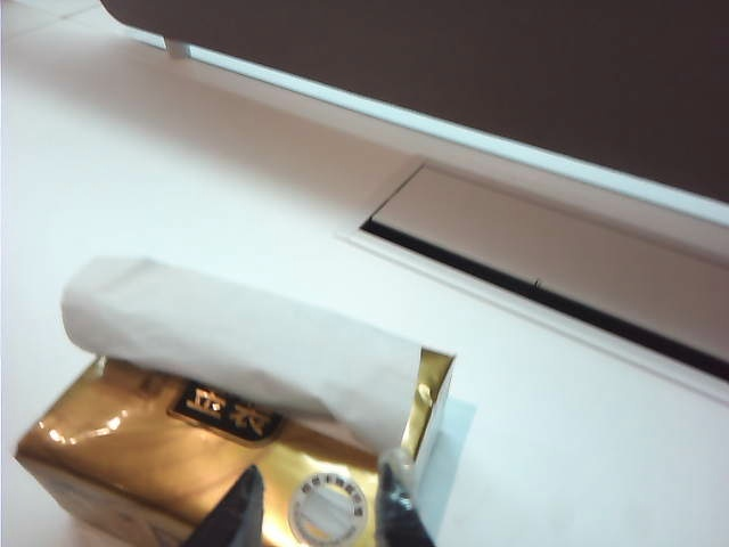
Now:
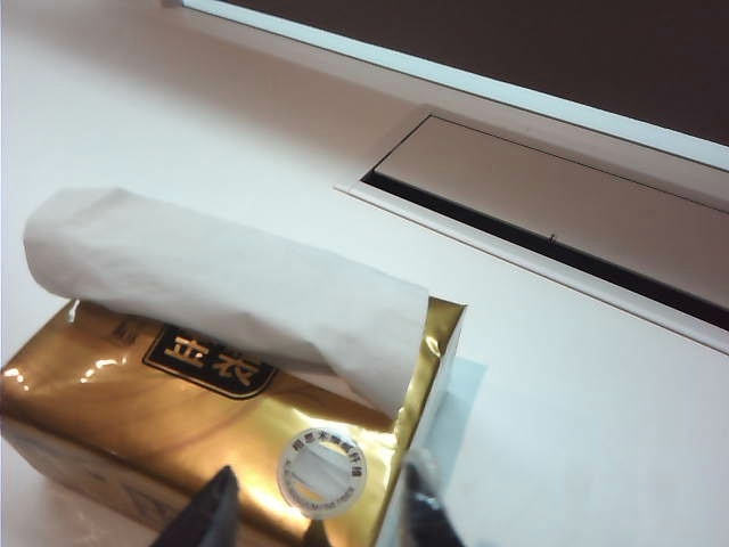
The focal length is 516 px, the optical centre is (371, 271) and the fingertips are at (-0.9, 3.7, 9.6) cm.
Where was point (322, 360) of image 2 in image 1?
[327, 411]
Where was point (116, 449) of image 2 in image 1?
[144, 493]
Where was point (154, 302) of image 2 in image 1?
[178, 360]
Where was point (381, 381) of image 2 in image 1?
[378, 430]
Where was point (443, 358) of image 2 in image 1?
[435, 405]
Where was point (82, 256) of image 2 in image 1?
[115, 320]
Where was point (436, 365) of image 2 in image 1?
[429, 412]
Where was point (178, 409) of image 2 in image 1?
[199, 456]
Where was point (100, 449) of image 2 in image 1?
[130, 494]
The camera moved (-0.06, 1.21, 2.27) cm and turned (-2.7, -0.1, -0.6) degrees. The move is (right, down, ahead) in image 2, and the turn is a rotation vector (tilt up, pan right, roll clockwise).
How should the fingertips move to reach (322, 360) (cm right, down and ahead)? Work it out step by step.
Same point in image 1: (327, 411)
Lens distortion: small
Without the rotation = (327, 411) rotated by (2.7, 0.1, 0.6) degrees = (327, 385)
Parallax in y = 385 - 360 = 25 px
Pixels from centre = 385 - 271 = 114 px
Depth = (focal length * move down - pixels from centre * move ahead) / parallax = (516 * 1.21 - 114 * 2.27) / 25 = (624.36 - 258.78) / 25 = 365.58 / 25 = 14.6 cm
Right of the camera = (x - centre x) * depth / focal length = (322 - 371) * 14.6 / 516 = -1.4 cm
Down from the camera = (y - centre y) * depth / focal length = (360 - 271) * 14.6 / 516 = 2.5 cm
From the fingertips = (right, down, depth) - fingertips = (-1.4, 2.5, 14.6) - (-0.9, 3.7, 9.6) = (-0.5, -1.2, 5.0) cm
Between the fingers? no
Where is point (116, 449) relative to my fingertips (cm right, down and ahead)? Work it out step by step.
Same point in image 1: (144, 493)
Lens distortion: small
Without the rotation = (144, 493) rotated by (2.7, 0.1, 0.6) degrees = (147, 462)
Parallax in x = 147 - 116 = 31 px
Pixels from centre = 147 - 371 = -224 px
Depth = (focal length * move right - pixels from centre * move ahead) / parallax = (516 * (-0.06) - (-224) * 2.27) / 31 = (-30.96 - (-508.48)) / 31 = 477.52 / 31 = 15.4 cm
Right of the camera = (x - centre x) * depth / focal length = (116 - 371) * 15.4 / 516 = -7.6 cm
Down from the camera = (y - centre y) * depth / focal length = (449 - 271) * 15.4 / 516 = 5.3 cm
From the fingertips = (right, down, depth) - fingertips = (-7.6, 5.3, 15.4) - (-0.9, 3.7, 9.6) = (-6.7, 1.6, 5.8) cm
Between the fingers? no
